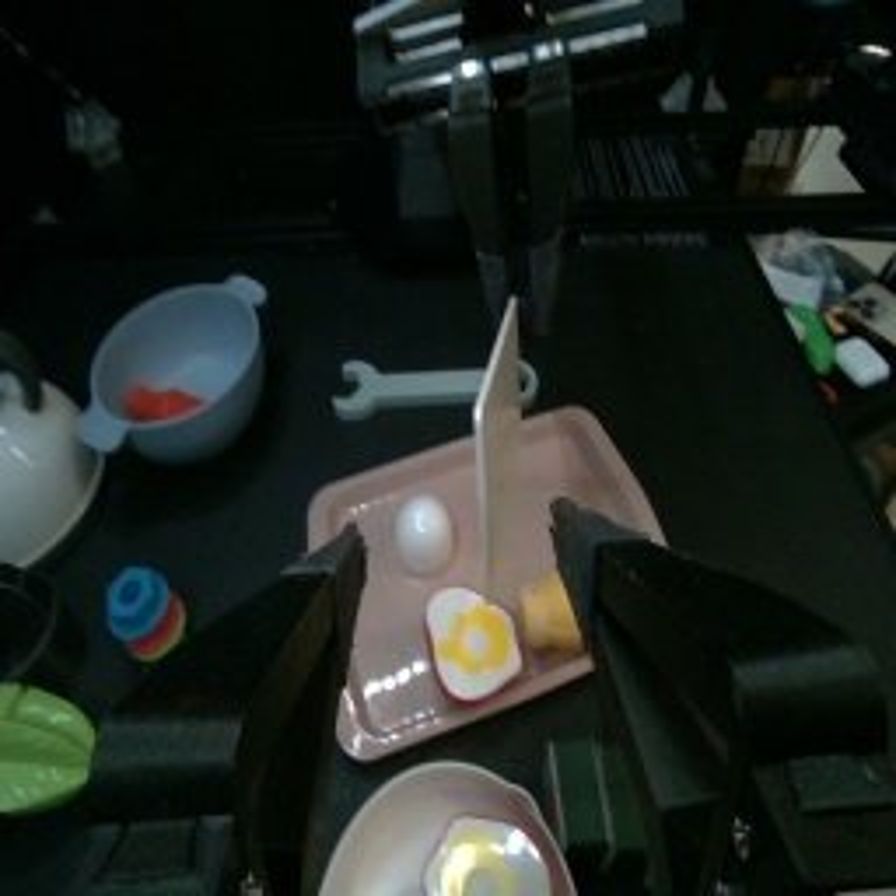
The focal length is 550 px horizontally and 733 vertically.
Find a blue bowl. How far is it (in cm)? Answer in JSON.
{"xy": [166, 351], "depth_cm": 44.2}
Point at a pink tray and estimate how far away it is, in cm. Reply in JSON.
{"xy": [379, 673], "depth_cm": 33.2}
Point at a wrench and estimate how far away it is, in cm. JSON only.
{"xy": [414, 386], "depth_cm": 45.2}
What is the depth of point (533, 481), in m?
0.408
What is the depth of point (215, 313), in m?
0.446
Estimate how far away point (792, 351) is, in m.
0.482
